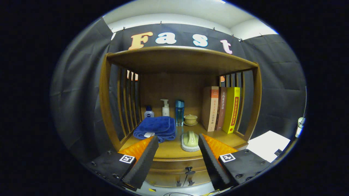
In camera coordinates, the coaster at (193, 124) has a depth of 53.2 cm.
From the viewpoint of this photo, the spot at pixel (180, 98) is 58.0 cm away.
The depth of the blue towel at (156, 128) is 37.4 cm.
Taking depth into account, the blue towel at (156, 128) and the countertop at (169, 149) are 12.4 cm apart.
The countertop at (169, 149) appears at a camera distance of 29.7 cm.
